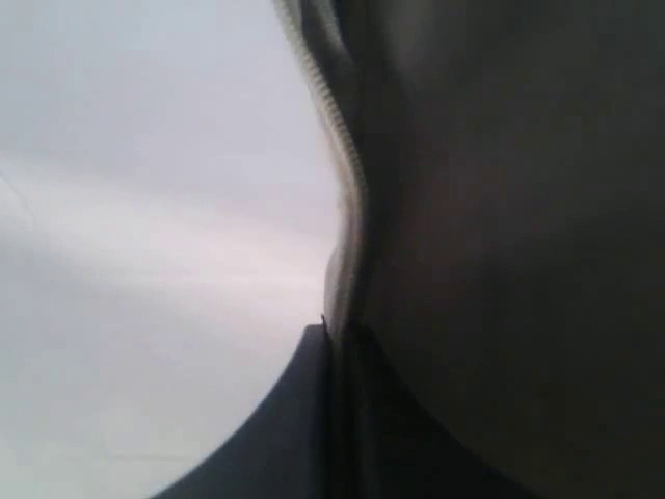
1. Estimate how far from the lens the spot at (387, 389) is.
3.4 inches.
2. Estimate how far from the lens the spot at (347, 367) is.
3.9 inches.
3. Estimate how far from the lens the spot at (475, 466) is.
2.6 inches.
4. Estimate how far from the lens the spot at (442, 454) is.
2.7 inches.
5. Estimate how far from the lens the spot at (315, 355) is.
3.9 inches.
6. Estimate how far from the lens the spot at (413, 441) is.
2.8 inches.
